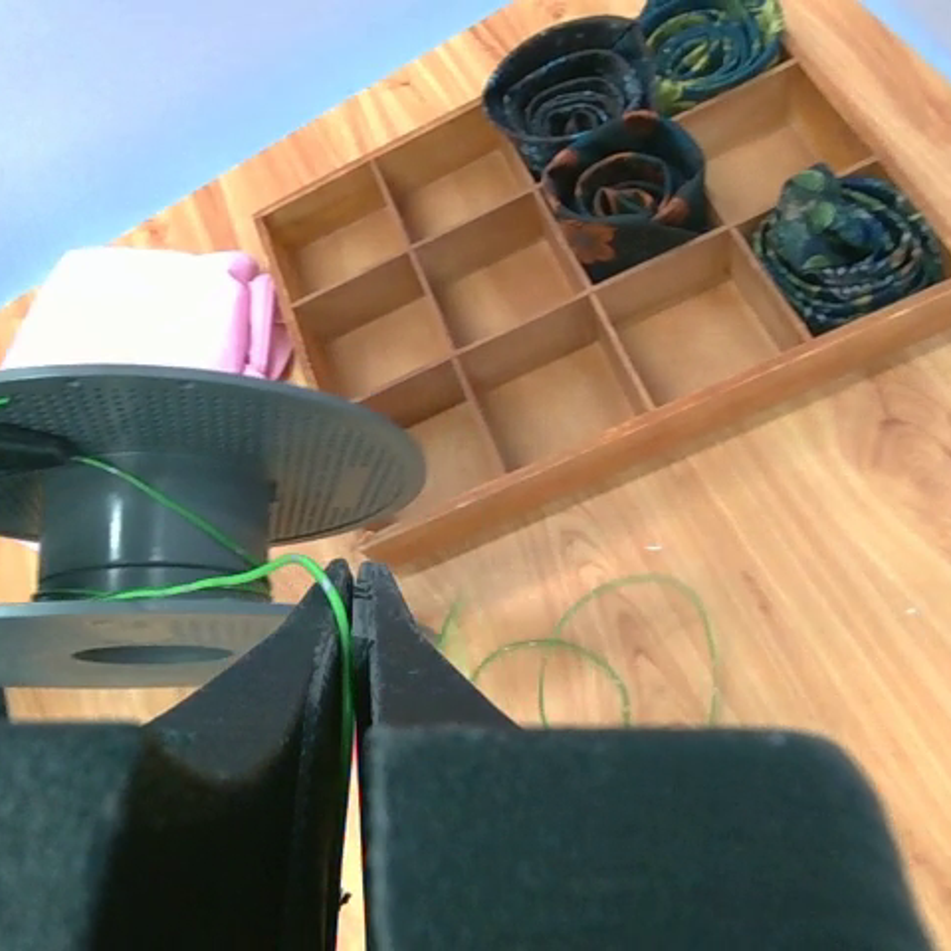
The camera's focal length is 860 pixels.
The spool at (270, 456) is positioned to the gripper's left.
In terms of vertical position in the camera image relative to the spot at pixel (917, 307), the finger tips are further down.
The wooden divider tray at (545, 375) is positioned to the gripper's right.
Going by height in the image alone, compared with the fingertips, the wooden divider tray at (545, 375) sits higher.
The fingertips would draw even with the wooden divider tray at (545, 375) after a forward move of 30.0 centimeters.
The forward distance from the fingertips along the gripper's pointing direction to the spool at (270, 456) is 10.6 centimeters.
